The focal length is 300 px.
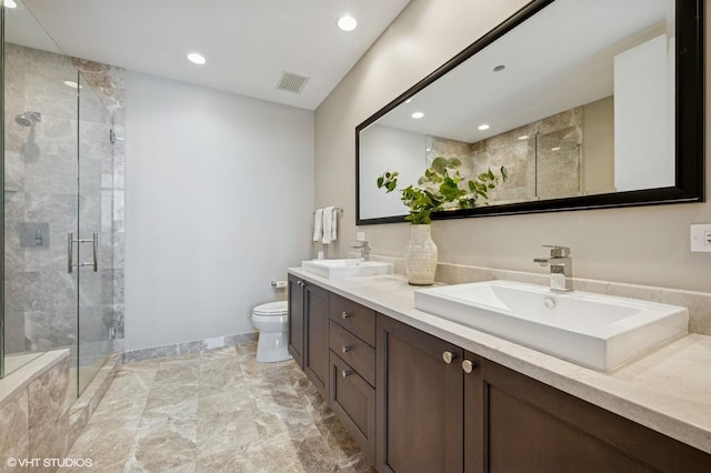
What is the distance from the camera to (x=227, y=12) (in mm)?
1903

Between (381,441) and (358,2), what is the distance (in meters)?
2.32

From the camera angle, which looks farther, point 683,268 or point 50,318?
point 50,318

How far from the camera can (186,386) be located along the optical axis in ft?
7.00

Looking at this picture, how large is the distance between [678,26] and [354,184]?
189 cm

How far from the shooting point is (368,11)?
1.90 meters

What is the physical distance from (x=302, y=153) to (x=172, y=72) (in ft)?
4.33

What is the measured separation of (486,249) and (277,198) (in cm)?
230

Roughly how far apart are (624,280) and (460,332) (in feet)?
1.94

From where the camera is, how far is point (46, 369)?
134cm

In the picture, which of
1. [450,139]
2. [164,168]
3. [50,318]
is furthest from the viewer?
[164,168]

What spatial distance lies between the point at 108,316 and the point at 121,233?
0.69 metres

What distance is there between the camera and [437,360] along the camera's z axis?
0.87 m

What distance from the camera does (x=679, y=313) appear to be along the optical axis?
76 centimetres

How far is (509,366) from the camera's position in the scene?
656 mm

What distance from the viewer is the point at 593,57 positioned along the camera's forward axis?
1.01m

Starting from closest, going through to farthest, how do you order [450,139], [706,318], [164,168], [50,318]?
1. [706,318]
2. [450,139]
3. [50,318]
4. [164,168]

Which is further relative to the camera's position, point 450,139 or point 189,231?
point 189,231

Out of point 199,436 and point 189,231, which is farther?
point 189,231

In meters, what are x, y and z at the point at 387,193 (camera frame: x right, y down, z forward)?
(0.22, -0.30, 2.07)

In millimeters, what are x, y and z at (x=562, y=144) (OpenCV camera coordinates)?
(769, -340, 1101)

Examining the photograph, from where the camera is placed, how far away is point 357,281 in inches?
65.1

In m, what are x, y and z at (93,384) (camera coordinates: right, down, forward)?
(-1.75, 0.99, 1.98)
